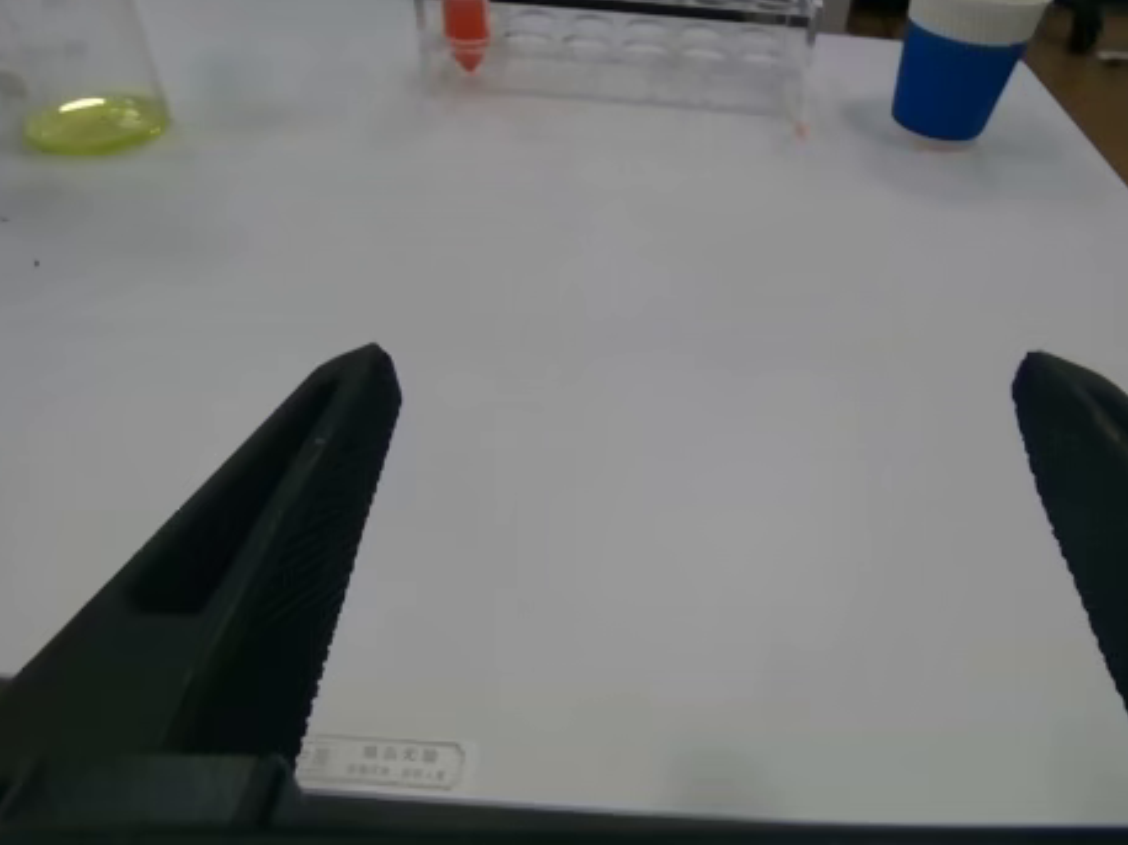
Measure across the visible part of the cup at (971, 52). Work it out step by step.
Actual size ≈ 6.3 cm
Endpoints: (905, 42), (1017, 60)
Size in pixels = √((1017 - 905)² + (60 - 42)²) = 113 px
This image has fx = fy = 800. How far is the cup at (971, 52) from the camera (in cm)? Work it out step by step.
Depth = focal length × actual size / size in pixels = 800 × 6.3 / 113 = 44.6 cm
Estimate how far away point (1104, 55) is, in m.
2.672
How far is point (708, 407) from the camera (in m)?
0.319
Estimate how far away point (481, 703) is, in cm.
22.5
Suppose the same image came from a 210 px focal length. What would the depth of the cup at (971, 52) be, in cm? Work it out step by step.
Depth = focal length × actual size / size in pixels = 210 × 6.3 / 113 = 11.7 cm
